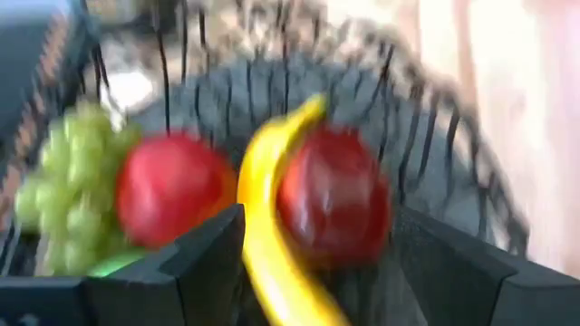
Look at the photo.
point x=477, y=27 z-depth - 26 centimetres.
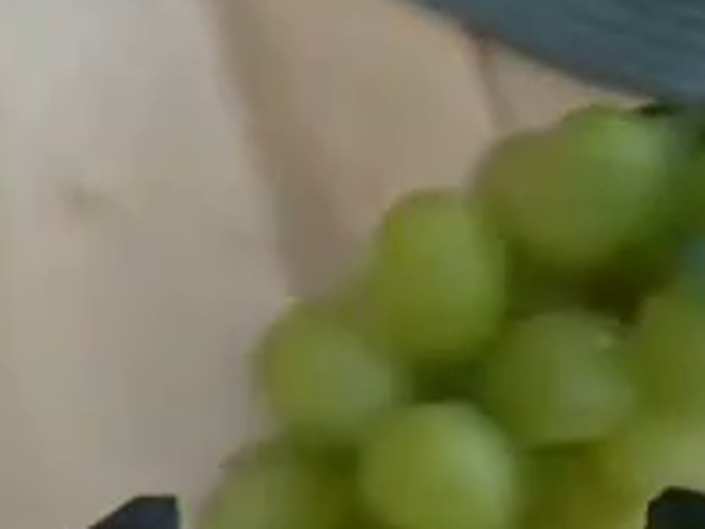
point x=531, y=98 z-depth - 22 centimetres.
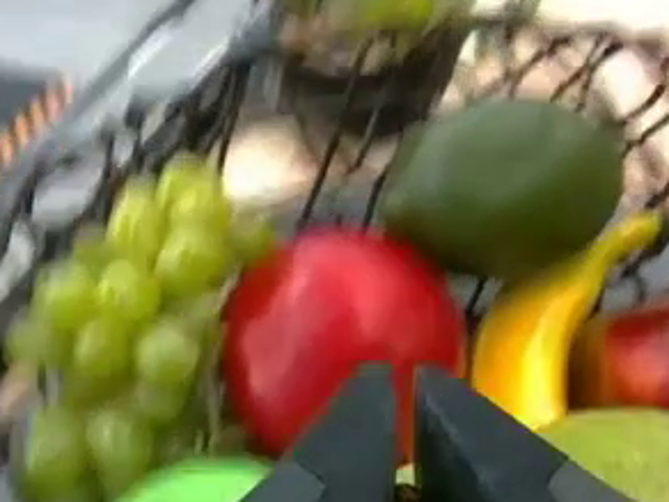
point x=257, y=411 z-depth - 21 centimetres.
